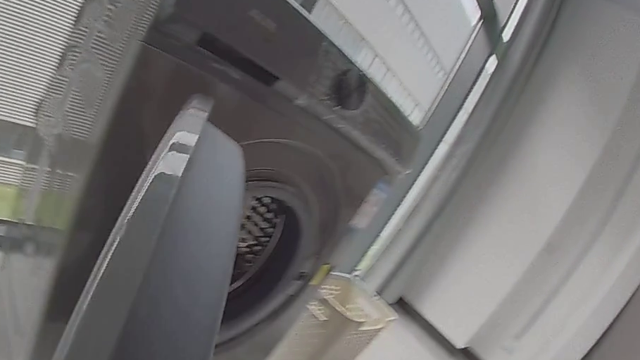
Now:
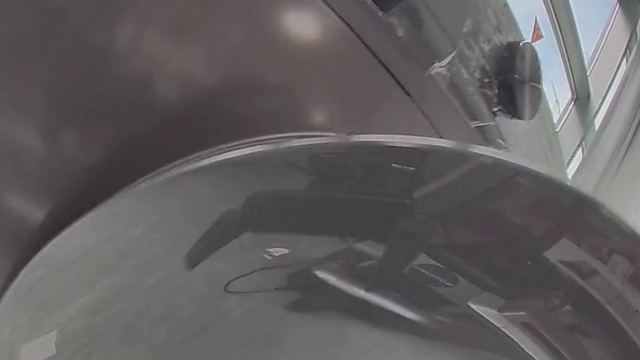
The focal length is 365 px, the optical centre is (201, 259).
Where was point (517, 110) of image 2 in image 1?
[348, 106]
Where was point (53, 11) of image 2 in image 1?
[138, 123]
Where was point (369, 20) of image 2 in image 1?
[260, 96]
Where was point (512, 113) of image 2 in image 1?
[345, 107]
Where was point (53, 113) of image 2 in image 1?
[139, 160]
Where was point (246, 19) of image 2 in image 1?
[209, 111]
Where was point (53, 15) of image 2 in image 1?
[139, 125]
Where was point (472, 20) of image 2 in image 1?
[314, 76]
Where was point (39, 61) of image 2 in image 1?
[134, 142]
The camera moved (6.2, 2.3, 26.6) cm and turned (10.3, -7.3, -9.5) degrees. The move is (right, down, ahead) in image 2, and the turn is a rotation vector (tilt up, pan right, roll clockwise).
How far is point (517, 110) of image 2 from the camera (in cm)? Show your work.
Match in image 1: (348, 106)
Lens distortion: too large to triangulate
Estimated depth ≈ 20.8 cm
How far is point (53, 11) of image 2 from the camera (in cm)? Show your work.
Match in image 1: (138, 123)
Lens distortion: too large to triangulate
Estimated depth ≈ 12.6 cm
